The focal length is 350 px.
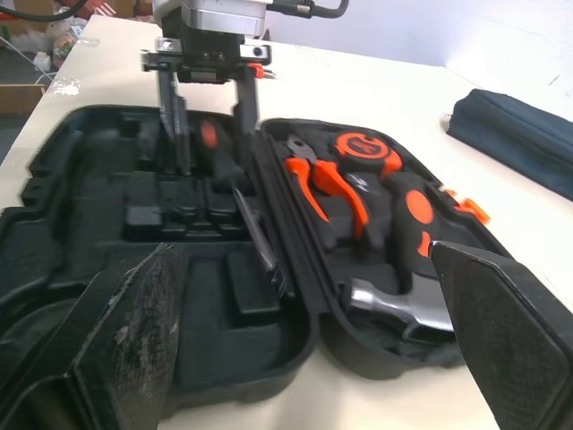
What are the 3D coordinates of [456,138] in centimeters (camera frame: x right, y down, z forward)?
(23.4, -10.8, 47.9)

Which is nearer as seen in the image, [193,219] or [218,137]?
[193,219]

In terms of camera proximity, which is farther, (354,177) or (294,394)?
(354,177)

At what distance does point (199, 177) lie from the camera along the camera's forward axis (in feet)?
0.842

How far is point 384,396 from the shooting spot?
0.168 m

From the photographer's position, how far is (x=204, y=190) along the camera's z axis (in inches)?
9.50

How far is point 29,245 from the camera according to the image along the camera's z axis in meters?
0.177

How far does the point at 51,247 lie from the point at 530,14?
0.834m

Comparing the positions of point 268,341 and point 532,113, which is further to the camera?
point 532,113

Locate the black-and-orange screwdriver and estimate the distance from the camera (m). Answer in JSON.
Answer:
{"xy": [223, 161], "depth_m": 0.264}

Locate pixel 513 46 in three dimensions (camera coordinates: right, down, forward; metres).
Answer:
(0.441, -0.331, 0.673)

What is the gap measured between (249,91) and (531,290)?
0.742 feet

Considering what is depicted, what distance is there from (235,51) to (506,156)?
1.214 feet

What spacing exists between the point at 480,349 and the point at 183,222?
0.179 meters

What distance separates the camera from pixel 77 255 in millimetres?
187

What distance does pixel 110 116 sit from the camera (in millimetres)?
292

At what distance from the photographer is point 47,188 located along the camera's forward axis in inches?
7.95

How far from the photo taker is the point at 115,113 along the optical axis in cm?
29.3
